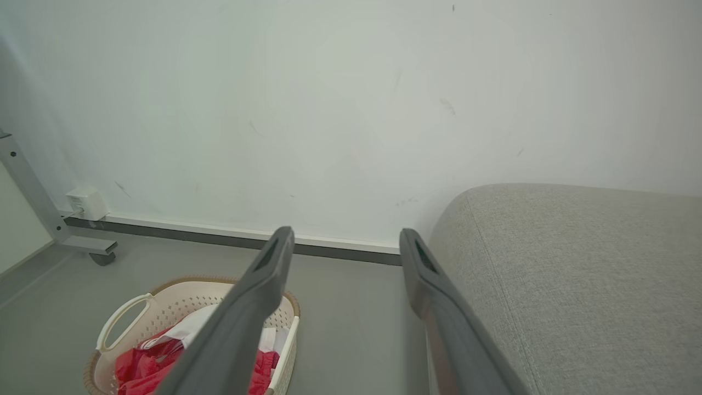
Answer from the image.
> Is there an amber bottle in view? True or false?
False
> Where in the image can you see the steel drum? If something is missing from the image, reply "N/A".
N/A
> Estimate the camera's range to the seat near (575, 274). Roughly is fine. Write numbers in words. If something is missing from the image, reply "N/A".
Twenty-six centimetres
